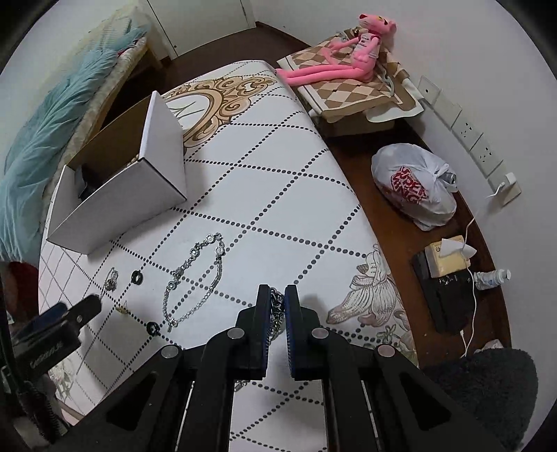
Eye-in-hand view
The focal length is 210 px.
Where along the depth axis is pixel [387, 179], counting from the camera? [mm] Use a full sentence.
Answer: Seen from the camera, pixel [387, 179] lies at a depth of 517 mm.
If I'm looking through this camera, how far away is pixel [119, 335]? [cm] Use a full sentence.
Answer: Seen from the camera, pixel [119, 335] lies at a depth of 16.0 cm.
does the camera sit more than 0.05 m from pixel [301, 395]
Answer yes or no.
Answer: yes
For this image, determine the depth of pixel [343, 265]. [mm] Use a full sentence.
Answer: From the viewpoint of this photo, pixel [343, 265] is 150 mm away.
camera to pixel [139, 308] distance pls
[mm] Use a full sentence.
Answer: The depth of pixel [139, 308] is 166 mm.
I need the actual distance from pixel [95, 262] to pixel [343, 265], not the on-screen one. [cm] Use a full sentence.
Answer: A straight line from pixel [95, 262] to pixel [343, 265] would be 27.8 cm long.
